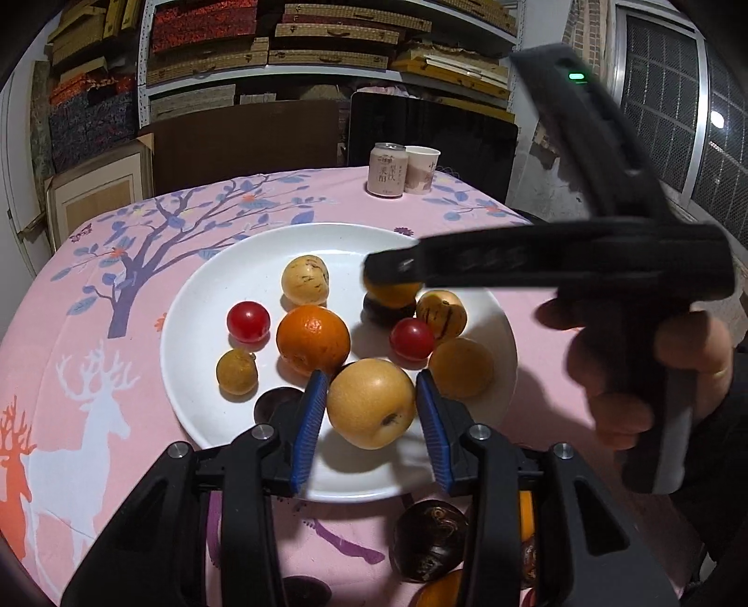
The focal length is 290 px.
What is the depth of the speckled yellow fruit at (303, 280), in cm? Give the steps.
Actual span: about 3.8 cm
Edge pixels: (280, 281), (328, 279)
Span in the image = sqrt((328 - 280)^2 + (281 - 279)^2) = 48 px
Distance from the camera = focal length * actual span / span in the image = 290 * 3.8 / 48 = 23.0 cm
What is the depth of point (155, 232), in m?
0.32
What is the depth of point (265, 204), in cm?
40.4
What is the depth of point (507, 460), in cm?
6.3
